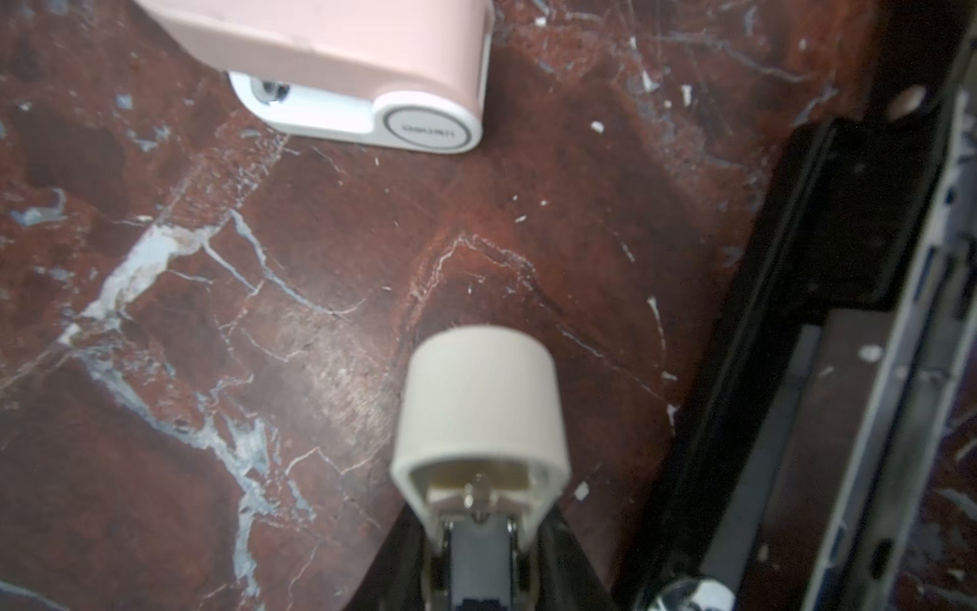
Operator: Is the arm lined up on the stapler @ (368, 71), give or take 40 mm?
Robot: nope
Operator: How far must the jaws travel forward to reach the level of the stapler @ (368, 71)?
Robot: Approx. 17 mm.
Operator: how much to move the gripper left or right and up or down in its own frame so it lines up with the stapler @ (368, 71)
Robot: Left 19 mm / up 96 mm.
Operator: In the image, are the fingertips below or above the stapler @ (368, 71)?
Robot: Below.
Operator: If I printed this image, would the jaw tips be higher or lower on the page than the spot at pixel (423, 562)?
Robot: Higher.
